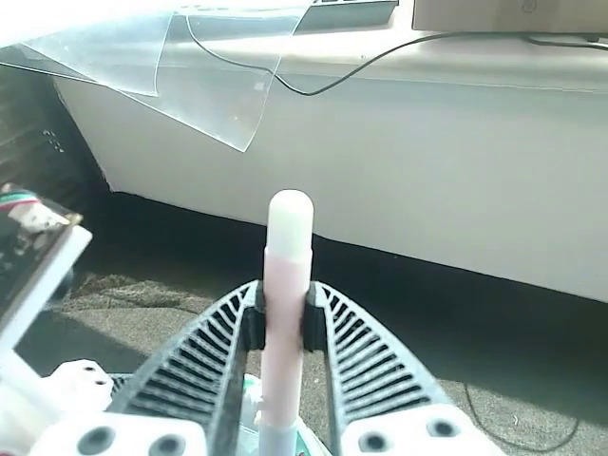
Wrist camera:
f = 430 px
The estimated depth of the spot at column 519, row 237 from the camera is 44.0 cm.
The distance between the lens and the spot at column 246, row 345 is 12.0 cm.
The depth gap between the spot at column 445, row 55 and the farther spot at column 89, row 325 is 17.7 cm.
